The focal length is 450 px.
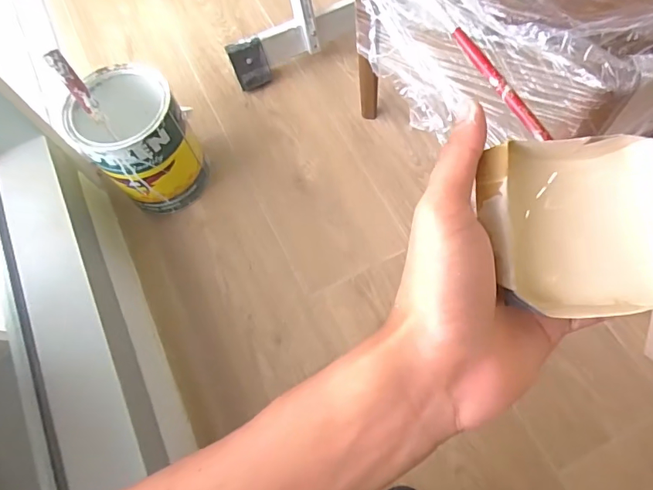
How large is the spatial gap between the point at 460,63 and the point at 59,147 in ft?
2.227

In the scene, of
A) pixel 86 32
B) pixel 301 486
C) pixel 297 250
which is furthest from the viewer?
pixel 86 32

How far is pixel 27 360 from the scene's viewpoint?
61.1cm

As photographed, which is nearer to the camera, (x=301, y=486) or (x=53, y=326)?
(x=301, y=486)

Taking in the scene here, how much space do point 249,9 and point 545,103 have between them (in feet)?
2.695

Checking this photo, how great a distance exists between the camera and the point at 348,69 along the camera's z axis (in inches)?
37.68

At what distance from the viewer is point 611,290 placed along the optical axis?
21.3cm

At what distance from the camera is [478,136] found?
0.211m

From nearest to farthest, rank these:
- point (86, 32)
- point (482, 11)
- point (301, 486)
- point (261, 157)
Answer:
point (301, 486) < point (482, 11) < point (261, 157) < point (86, 32)

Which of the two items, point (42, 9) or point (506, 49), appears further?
point (42, 9)

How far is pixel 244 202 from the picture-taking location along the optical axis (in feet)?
2.793

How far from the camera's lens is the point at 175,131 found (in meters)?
0.726

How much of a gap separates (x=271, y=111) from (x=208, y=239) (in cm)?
29.9

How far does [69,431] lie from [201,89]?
2.291 feet

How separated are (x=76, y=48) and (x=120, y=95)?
430 millimetres

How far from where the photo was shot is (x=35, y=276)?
2.219ft

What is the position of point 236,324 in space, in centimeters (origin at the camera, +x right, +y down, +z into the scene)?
(-14.9, 13.1, 75.7)

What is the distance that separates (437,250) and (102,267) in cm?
65.8

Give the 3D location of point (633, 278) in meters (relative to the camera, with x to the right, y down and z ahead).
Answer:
(0.148, 0.016, 0.213)

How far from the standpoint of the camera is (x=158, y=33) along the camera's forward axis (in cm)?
106.0

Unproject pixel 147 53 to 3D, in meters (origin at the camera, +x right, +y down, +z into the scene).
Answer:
(-0.401, -0.429, 1.030)

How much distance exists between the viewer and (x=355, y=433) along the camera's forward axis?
0.627 ft
